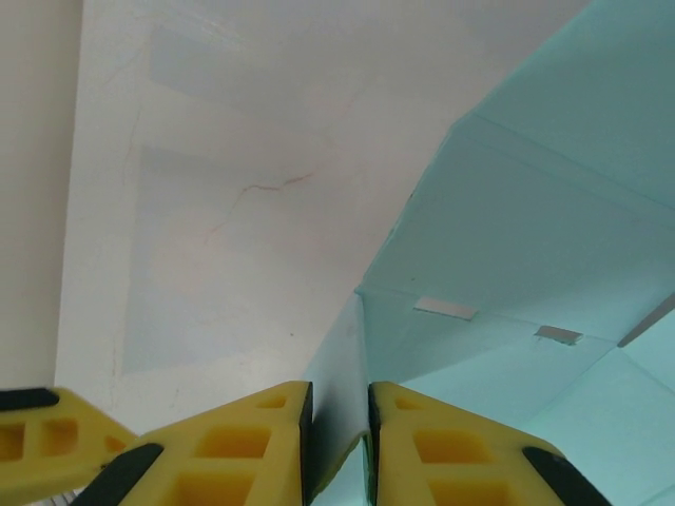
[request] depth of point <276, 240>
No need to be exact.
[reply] 28 cm
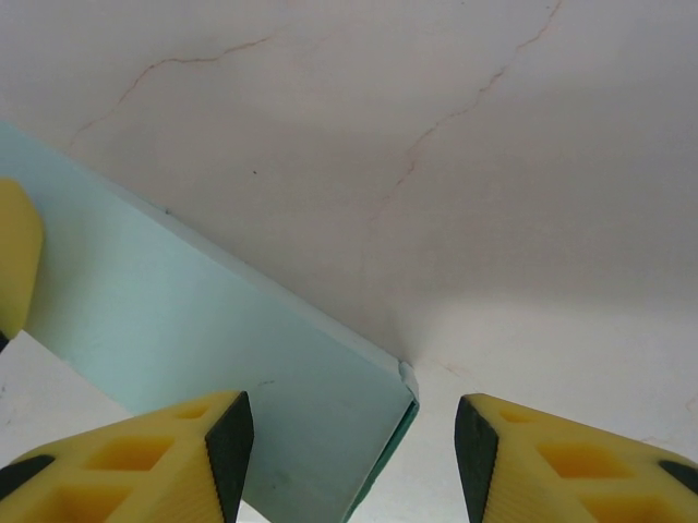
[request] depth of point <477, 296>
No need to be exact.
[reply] 20 cm
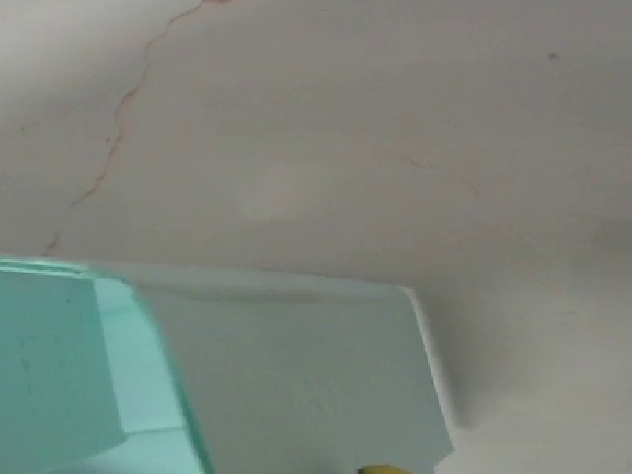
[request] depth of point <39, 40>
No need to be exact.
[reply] 22 cm
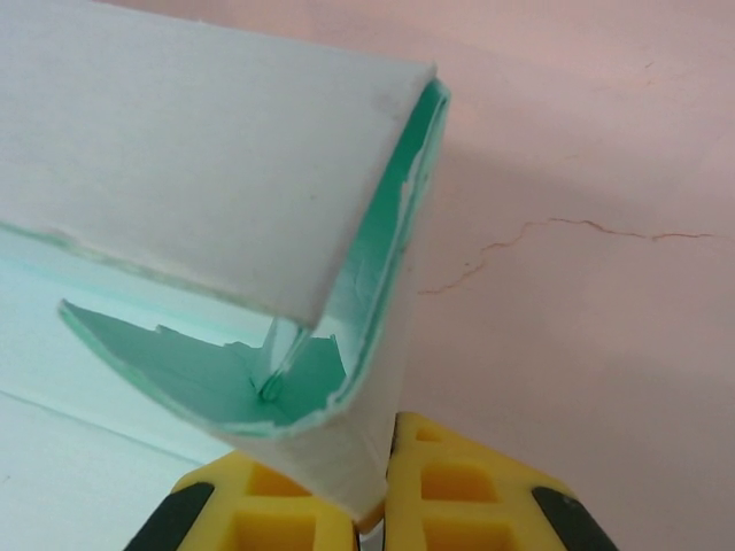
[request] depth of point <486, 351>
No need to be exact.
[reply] 16 cm
